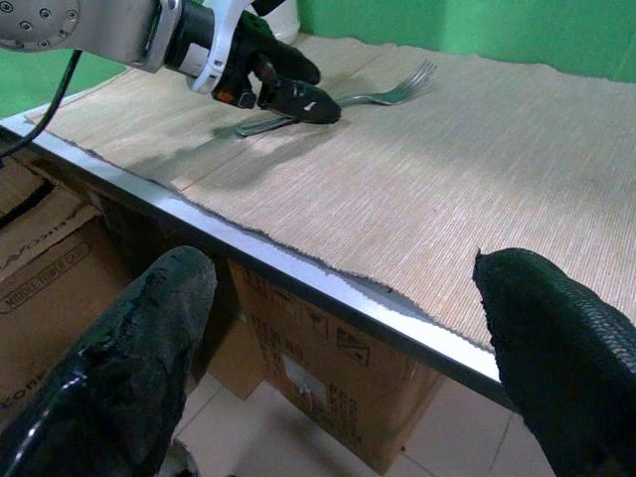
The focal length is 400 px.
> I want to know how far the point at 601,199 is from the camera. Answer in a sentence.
The range from the camera to the point at 601,199 is 24.9 cm.
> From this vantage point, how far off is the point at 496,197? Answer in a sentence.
The picture puts the point at 496,197 at a depth of 25.8 cm.
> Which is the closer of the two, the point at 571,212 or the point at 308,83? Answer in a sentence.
Checking the point at 571,212 against the point at 308,83, the one with less depth is the point at 571,212.
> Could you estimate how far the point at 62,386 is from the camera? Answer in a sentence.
Seen from the camera, the point at 62,386 lies at a depth of 5.5 cm.
